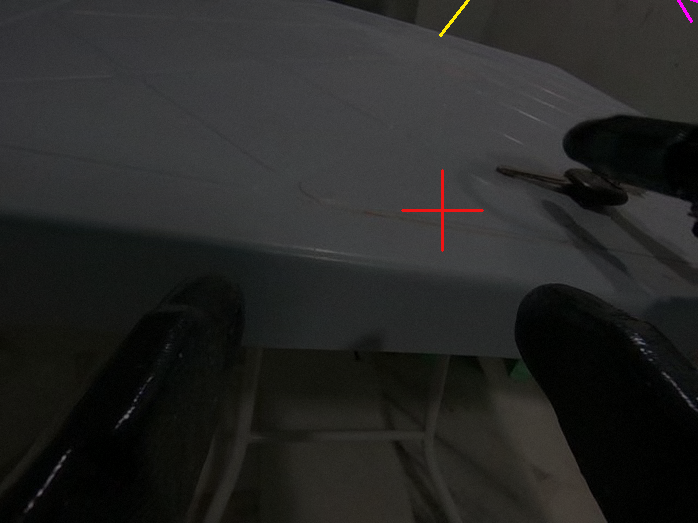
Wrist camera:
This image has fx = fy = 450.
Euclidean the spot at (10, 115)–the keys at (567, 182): 0.258 m
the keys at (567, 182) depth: 0.246 m
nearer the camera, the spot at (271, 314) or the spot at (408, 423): the spot at (271, 314)
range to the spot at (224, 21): 0.365 m
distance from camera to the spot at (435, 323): 0.150 m
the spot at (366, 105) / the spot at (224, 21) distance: 0.184 m
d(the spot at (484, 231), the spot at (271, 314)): 0.090 m
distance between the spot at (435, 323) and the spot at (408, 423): 0.868 m
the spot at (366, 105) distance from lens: 0.269 m
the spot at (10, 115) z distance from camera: 0.151 m
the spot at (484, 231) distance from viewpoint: 0.174 m
